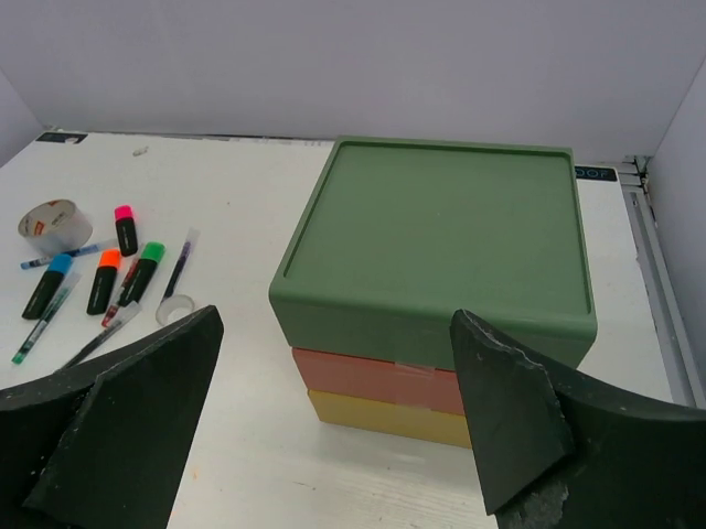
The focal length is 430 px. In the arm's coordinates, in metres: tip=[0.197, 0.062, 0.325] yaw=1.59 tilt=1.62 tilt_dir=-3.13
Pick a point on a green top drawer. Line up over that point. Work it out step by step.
Green top drawer: at (415, 231)
Spot straight below the gripper: (382, 524)
Error right in the picture ≈ 0.040 m
Error up in the picture ≈ 0.135 m
Picture right, in the arm's axes = (cos(yaw), sin(yaw)) = (cos(1.59), sin(1.59)) = (-0.019, 1.000)
Picture up, in the arm's axes = (-sin(yaw), cos(yaw)) = (-1.000, -0.019)
Move = error right · picture right + error up · picture up = 0.040 · (-0.019, 1.000) + 0.135 · (-1.000, -0.019) = (-0.136, 0.037) m
New position = tip + move = (0.197, 0.062) + (-0.136, 0.037) = (0.061, 0.099) m
Length of the move = √((-0.136)² + 0.037²) = 0.141 m
Already lined up (within 0.02 m)? 0.141 ≥ 0.02, so no
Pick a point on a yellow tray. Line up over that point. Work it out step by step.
Yellow tray: at (417, 423)
Spot straight below the gripper: (382, 524)
Error right in the picture ≈ 0.037 m
Error up in the picture ≈ 0.073 m
Picture right, in the arm's axes = (cos(yaw), sin(yaw)) = (cos(1.59), sin(1.59)) = (-0.019, 1.000)
Picture up, in the arm's axes = (-sin(yaw), cos(yaw)) = (-1.000, -0.019)
Move = error right · picture right + error up · picture up = 0.037 · (-0.019, 1.000) + 0.073 · (-1.000, -0.019) = (-0.074, 0.036) m
New position = tip + move = (0.197, 0.062) + (-0.074, 0.036) = (0.123, 0.098) m
Length of the move = √((-0.074)² + 0.036²) = 0.082 m
Already lined up (within 0.02 m)? 0.082 ≥ 0.02, so no
